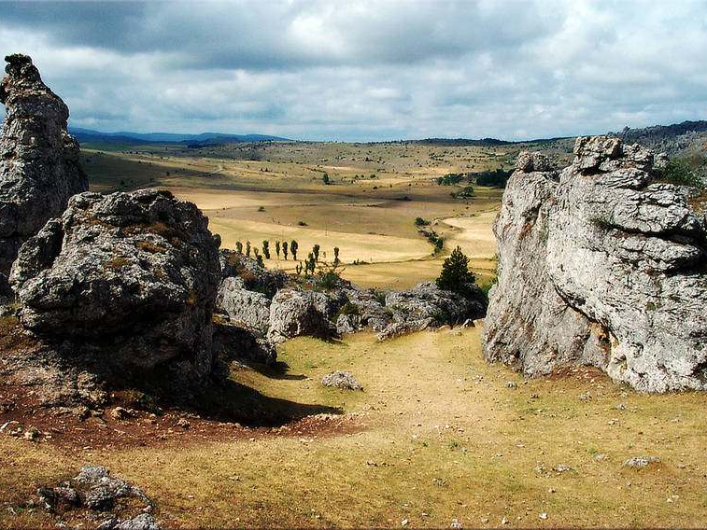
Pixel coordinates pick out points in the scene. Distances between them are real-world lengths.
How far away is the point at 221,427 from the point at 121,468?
576cm

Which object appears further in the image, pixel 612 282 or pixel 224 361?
pixel 224 361

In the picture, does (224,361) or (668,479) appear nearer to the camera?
(668,479)

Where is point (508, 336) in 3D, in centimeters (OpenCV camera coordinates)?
(1041, 481, 3460)

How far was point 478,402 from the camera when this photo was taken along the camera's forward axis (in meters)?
27.7

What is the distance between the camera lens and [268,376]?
106 ft

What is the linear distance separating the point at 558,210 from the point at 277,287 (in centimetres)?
3745

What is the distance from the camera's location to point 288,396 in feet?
92.5

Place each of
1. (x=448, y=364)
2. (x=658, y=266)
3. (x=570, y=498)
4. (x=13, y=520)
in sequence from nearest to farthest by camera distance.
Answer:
1. (x=13, y=520)
2. (x=570, y=498)
3. (x=658, y=266)
4. (x=448, y=364)

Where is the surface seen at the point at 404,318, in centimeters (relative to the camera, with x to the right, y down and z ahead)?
(534, 561, 5357)

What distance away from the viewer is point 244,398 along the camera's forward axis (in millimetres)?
24251

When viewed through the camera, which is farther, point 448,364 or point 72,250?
point 448,364

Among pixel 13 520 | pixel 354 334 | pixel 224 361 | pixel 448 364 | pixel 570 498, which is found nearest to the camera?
pixel 13 520

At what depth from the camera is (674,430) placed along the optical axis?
18859 mm

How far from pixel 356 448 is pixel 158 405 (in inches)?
304

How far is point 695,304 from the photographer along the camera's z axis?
22.1 meters

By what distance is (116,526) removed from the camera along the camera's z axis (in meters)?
10.9

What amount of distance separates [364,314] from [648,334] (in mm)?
31269

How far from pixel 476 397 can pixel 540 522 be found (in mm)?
15548

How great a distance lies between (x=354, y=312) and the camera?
5222 cm

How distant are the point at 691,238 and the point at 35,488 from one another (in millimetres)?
27088

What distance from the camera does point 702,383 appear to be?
21.6 m

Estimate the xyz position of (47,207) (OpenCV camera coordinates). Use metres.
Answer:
(-20.73, -3.88, 34.47)
